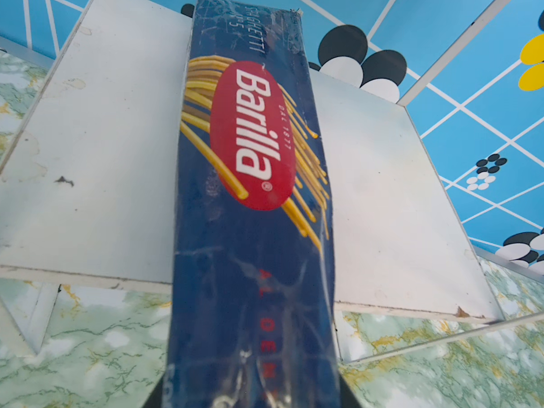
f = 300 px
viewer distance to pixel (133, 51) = 0.18 meters.
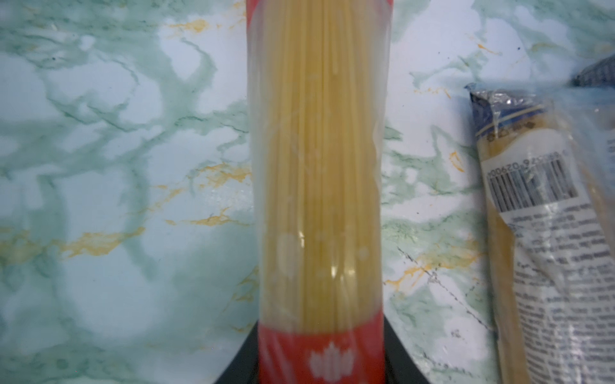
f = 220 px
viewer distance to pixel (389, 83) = 0.13 meters.
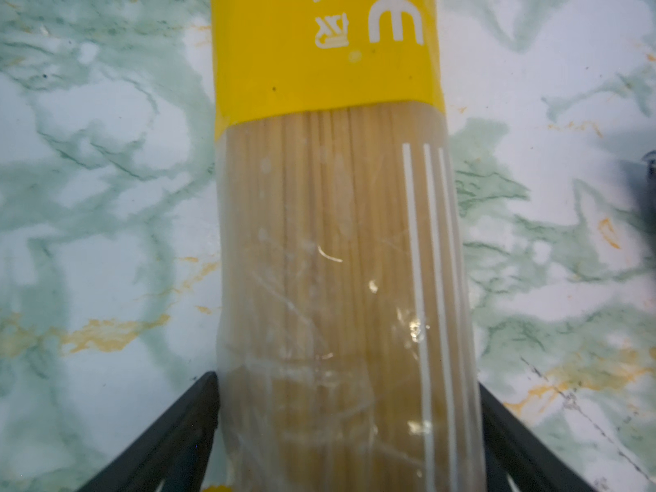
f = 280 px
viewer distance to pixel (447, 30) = 0.11 meters.
